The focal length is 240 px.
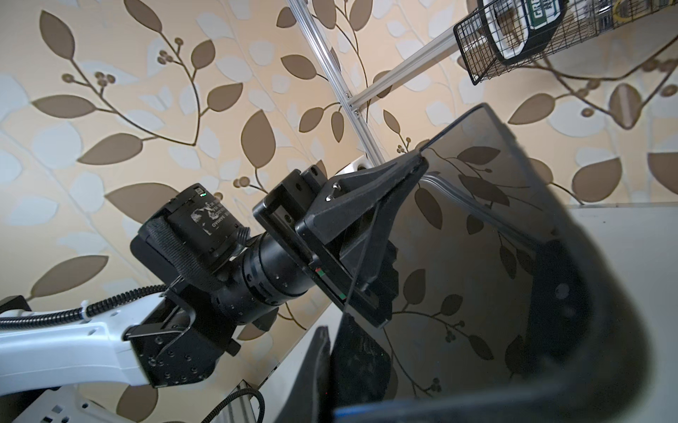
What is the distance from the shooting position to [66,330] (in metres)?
0.202

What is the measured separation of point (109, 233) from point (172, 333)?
1.590 ft

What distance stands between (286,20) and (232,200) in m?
0.547

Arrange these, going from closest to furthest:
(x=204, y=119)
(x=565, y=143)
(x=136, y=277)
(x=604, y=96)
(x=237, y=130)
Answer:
(x=604, y=96) < (x=565, y=143) < (x=136, y=277) < (x=204, y=119) < (x=237, y=130)

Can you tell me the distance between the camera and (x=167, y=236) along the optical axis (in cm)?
17.7

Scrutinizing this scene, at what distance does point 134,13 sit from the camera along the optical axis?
21.07 inches

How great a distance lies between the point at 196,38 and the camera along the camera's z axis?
0.600 meters

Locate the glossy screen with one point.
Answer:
(477, 256)

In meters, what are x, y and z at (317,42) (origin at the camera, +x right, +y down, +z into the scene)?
(-0.096, -0.496, 0.766)

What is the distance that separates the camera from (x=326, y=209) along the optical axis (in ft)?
0.481

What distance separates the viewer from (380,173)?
0.551 feet

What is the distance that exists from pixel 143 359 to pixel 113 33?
0.663 metres

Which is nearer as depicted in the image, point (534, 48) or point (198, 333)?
point (198, 333)

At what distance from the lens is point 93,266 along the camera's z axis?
48.9 centimetres

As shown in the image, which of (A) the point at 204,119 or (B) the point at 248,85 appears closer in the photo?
(A) the point at 204,119

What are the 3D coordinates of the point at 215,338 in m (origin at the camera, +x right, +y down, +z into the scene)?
(-0.108, 0.102, 0.193)

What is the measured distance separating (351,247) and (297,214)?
4.5cm

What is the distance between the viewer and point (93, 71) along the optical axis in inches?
19.57
